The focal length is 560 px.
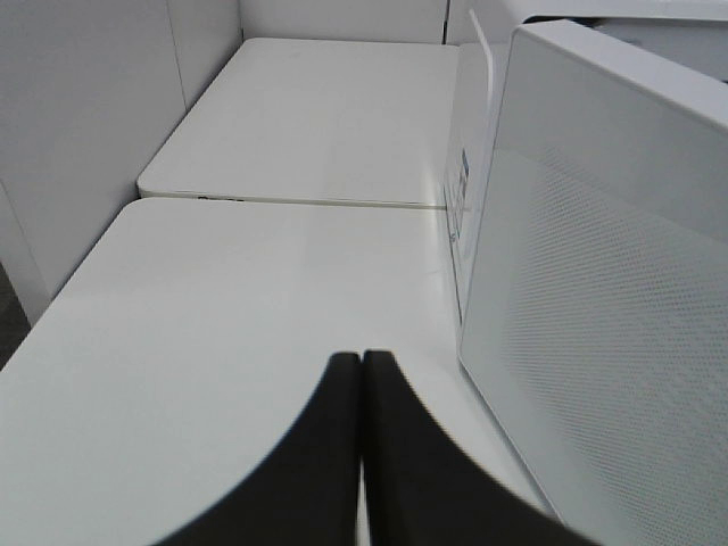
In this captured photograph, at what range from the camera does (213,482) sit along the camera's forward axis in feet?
1.14

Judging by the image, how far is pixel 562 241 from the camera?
27.2cm

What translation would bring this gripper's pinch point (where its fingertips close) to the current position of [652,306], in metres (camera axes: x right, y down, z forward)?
(0.115, -0.009, 0.104)

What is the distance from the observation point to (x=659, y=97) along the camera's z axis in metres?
0.20

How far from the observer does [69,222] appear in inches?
20.06

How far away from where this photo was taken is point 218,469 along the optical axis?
0.36 m

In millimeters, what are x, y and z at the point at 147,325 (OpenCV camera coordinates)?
(-174, 63, 458)

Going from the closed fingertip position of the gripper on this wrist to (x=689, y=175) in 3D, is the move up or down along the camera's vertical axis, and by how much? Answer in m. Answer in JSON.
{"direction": "up", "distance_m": 0.057}

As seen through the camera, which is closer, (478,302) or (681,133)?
(681,133)

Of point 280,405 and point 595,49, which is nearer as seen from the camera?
point 595,49

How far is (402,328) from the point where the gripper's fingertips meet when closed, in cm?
34.0

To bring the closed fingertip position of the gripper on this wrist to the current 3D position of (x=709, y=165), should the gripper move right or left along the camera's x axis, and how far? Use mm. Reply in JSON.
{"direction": "right", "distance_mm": 115}

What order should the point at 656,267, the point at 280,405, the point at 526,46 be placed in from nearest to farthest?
1. the point at 656,267
2. the point at 526,46
3. the point at 280,405

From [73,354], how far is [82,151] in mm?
197

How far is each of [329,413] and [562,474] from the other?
271 millimetres

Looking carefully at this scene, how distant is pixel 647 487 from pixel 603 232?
113 millimetres

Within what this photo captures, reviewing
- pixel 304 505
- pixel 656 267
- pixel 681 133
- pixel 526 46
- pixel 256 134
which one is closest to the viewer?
pixel 304 505

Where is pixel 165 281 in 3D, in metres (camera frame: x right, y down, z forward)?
(-0.175, 0.030, 0.503)

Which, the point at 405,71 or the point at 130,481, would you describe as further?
the point at 405,71

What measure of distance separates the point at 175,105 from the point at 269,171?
7.11 inches

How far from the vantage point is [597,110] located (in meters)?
0.23

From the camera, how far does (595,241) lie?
0.818 feet

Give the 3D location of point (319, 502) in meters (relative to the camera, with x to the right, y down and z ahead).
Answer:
(-0.005, 0.030, 0.067)

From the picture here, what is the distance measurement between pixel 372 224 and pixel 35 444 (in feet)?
1.12

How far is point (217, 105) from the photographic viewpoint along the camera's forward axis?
0.82m

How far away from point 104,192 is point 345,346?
306 mm

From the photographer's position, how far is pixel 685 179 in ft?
0.65
